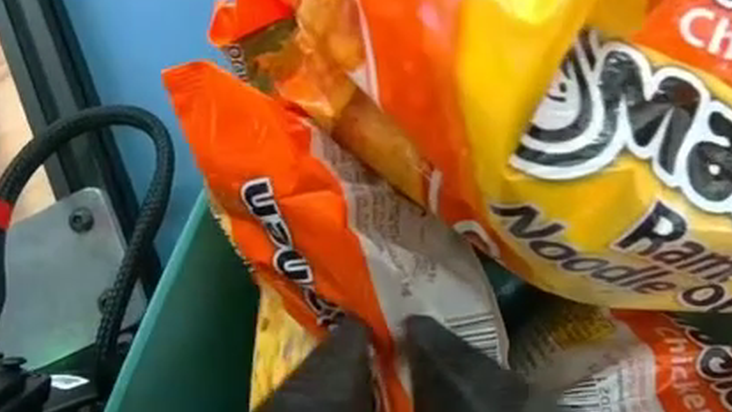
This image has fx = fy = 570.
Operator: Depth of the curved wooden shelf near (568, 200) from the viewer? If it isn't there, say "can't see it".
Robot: can't see it
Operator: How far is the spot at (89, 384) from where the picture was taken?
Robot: 16.7 cm
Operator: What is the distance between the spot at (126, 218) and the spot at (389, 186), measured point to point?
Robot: 13.0 cm
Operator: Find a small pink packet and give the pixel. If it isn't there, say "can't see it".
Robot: can't see it
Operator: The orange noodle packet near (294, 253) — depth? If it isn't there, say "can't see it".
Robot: 10.5 cm
